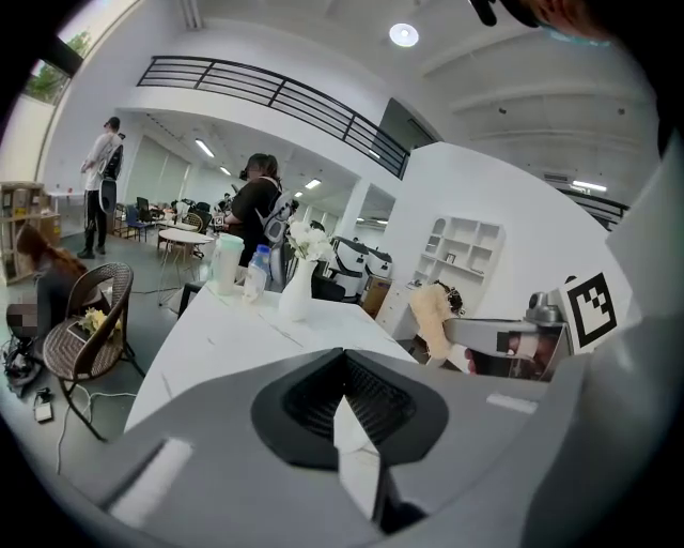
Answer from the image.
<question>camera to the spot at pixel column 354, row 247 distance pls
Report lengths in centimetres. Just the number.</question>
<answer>241</answer>
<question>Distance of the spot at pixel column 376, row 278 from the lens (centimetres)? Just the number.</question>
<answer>256</answer>
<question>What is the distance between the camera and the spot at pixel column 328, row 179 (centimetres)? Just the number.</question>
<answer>364</answer>
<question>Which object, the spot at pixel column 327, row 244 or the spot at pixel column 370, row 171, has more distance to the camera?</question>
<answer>spot at pixel column 370, row 171</answer>
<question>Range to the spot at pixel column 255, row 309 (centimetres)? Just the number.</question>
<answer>48</answer>
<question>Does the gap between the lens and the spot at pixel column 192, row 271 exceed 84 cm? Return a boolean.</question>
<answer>true</answer>
